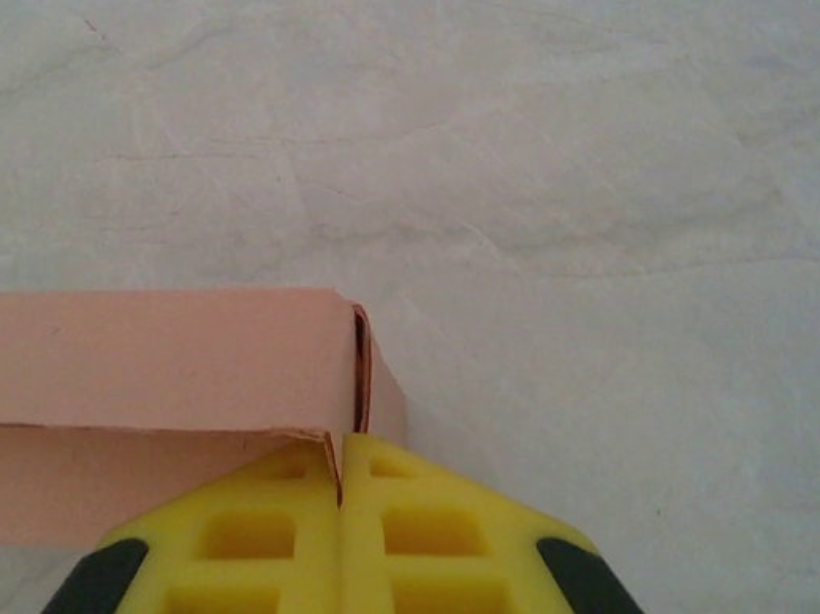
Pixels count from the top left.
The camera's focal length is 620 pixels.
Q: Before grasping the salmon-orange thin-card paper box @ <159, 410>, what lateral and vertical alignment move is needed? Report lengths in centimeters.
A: left 2.6 centimeters, then up 1.2 centimeters
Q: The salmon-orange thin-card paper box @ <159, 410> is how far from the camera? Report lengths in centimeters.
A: roughly 8.8 centimeters
